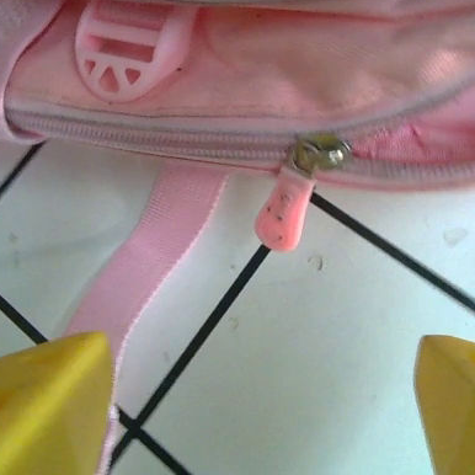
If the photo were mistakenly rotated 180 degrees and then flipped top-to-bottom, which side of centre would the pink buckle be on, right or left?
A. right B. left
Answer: A.
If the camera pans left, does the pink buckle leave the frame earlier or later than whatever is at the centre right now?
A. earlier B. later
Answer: B.
